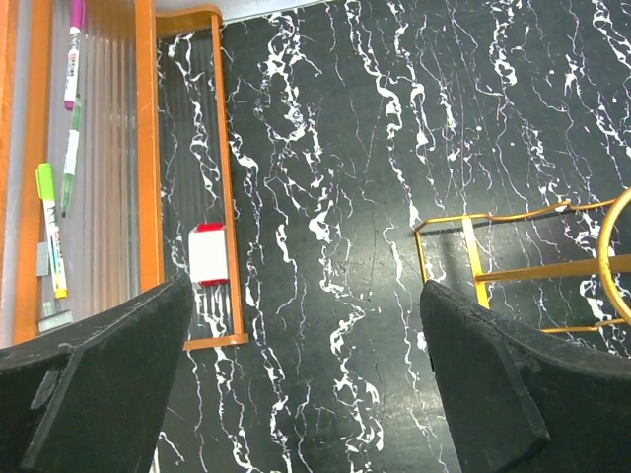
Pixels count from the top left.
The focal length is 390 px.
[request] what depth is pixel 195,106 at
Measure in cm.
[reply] 56.3 cm
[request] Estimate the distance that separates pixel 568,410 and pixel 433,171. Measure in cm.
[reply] 48.9 cm
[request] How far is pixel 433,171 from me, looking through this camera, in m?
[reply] 0.521 m
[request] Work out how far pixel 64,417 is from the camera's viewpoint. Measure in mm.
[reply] 73 mm
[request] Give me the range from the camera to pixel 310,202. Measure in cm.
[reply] 52.5 cm
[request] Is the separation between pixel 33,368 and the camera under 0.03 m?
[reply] Nope
